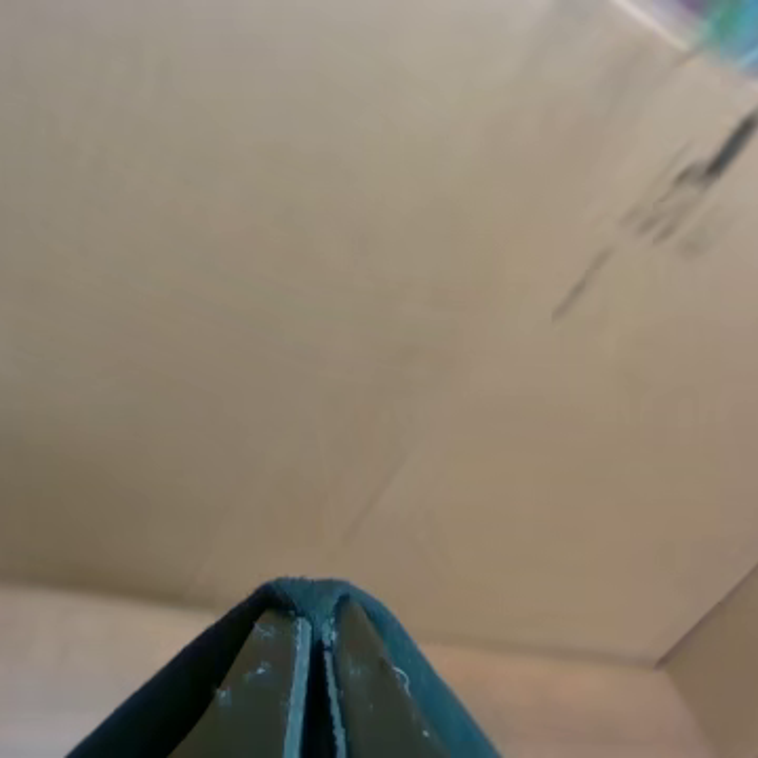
to point at the black fabric located at (312, 603) how must the gripper move in left right and up down
Use centimetres. Roughly is fine.
Answer:
right by 0 and up by 1
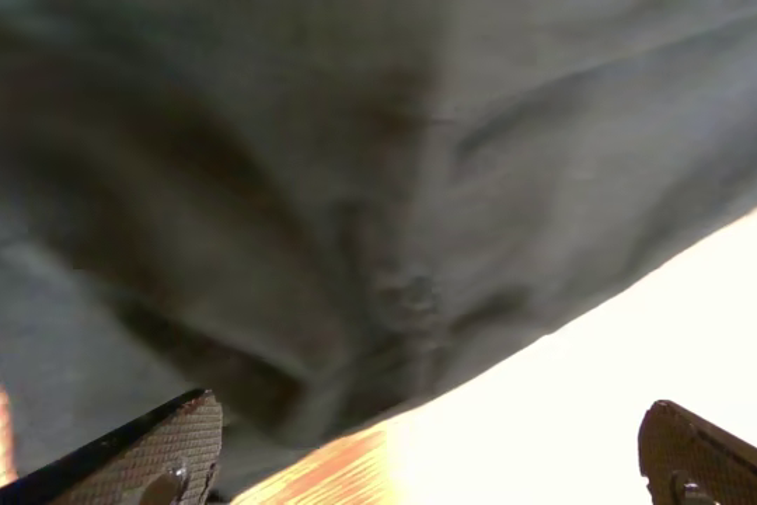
to point at the dark cloth located at (334, 181) how must the gripper move in left right and up down
Use centimetres. Roughly is fine.
Answer:
left by 3 and up by 3
